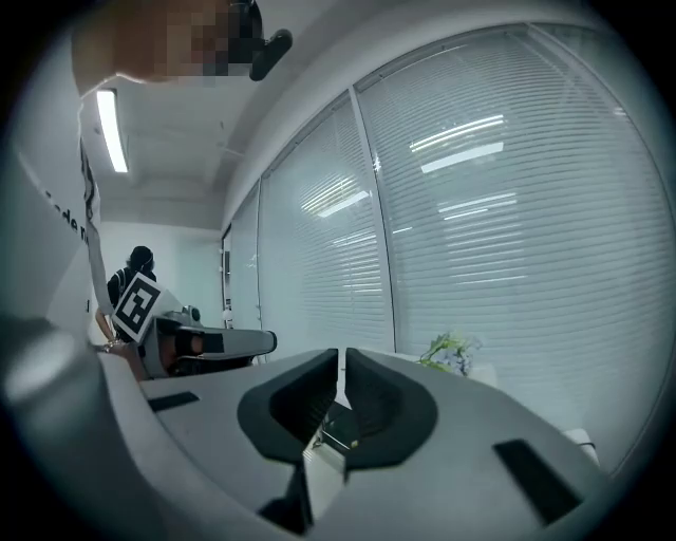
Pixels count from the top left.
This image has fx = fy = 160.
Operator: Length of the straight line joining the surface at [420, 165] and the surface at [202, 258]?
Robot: ~312.2 cm
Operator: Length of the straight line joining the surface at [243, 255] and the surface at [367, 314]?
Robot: ~151.6 cm
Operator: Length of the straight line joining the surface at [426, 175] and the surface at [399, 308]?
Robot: ~42.7 cm
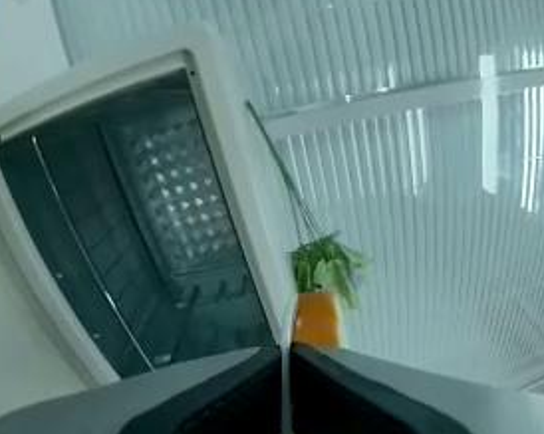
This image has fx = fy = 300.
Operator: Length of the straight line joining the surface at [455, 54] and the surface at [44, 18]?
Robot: ~66.3 cm
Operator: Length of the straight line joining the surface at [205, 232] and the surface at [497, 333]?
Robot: ~85.0 cm
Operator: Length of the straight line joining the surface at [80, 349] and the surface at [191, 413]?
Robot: ~33.2 cm
